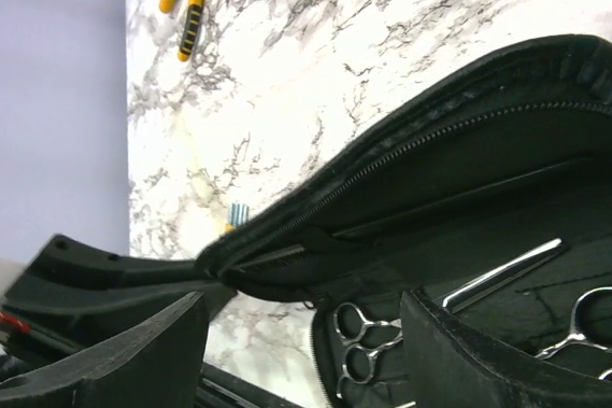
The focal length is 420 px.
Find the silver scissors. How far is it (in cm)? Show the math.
Pixel: (577, 336)
Endpoints: (596, 288), (600, 349)
Apparent size = sqrt((600 - 596)^2 + (349 - 288)^2) = 61 px
Real size: about 2.4 cm
Distance from the camera = focal length * real size / apparent size = 420 * 2.4 / 61 = 16.5 cm
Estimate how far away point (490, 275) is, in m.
0.198
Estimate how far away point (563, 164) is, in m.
0.160
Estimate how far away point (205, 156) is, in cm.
45.3
